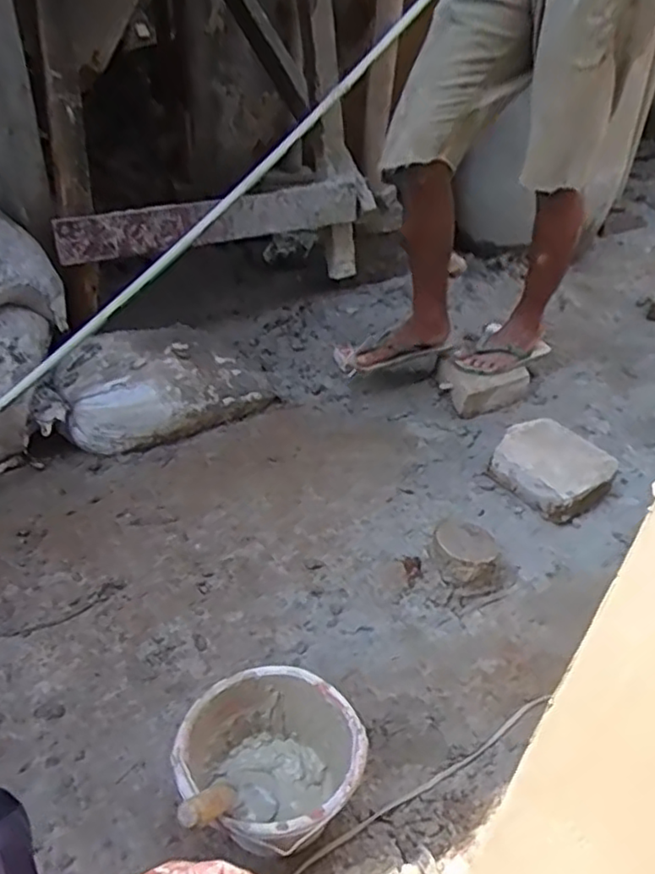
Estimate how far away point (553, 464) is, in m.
1.393
